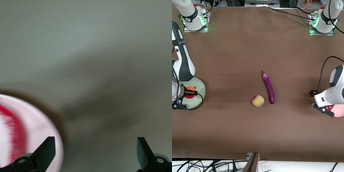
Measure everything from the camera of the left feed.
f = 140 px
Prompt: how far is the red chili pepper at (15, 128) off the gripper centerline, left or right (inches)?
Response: left 5 in

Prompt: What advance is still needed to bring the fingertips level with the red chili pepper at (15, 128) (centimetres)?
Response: 6 cm

